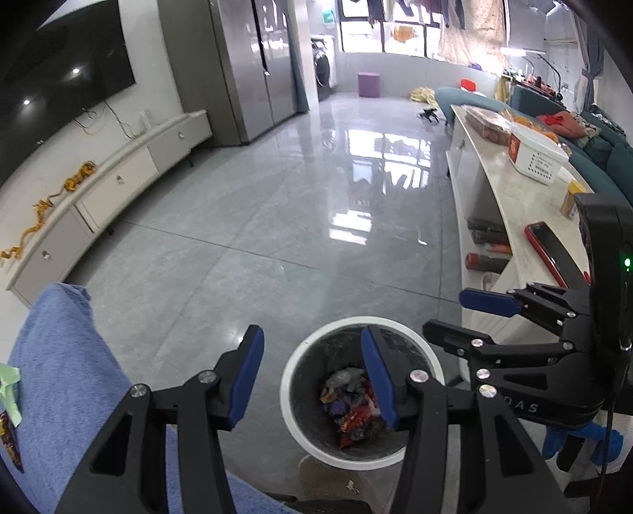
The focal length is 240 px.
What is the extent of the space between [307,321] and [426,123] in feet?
7.207

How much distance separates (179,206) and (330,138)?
1.140m

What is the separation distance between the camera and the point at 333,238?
91.3 centimetres

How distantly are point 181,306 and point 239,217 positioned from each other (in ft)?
1.597

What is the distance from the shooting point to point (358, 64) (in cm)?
255.5

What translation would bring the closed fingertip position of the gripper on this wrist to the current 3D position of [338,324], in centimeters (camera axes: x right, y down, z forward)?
(4.2, 6.1, 26.3)

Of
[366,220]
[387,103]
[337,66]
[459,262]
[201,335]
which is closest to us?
[201,335]

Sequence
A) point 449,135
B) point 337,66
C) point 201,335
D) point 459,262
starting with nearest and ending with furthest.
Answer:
1. point 201,335
2. point 459,262
3. point 449,135
4. point 337,66

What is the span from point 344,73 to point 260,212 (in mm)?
3187

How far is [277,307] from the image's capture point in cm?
74.2

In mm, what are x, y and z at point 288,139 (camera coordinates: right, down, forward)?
(-187, -957, 1646)

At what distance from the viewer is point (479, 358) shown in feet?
0.357

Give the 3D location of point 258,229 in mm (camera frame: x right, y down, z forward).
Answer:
(-227, -156, 989)

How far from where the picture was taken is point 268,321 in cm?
71.1

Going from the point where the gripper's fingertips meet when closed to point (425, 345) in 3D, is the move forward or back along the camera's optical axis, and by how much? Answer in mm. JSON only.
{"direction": "forward", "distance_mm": 217}

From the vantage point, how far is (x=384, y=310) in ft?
2.283

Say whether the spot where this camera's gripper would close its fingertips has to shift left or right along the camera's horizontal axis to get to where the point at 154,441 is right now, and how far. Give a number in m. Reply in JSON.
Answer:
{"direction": "left", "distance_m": 0.053}

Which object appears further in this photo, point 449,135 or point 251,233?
point 449,135

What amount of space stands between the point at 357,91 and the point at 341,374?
3.798 meters

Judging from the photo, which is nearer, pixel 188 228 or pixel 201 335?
pixel 201 335

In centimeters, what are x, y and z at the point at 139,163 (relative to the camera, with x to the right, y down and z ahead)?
(-110.3, -65.4, 114.0)

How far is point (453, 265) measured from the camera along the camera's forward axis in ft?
2.540

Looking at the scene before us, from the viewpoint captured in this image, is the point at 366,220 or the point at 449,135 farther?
the point at 449,135

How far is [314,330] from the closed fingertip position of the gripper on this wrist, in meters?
0.569

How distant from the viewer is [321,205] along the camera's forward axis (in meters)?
1.054

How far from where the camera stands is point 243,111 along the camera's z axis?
1468mm

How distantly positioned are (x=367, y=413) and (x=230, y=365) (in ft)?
1.465
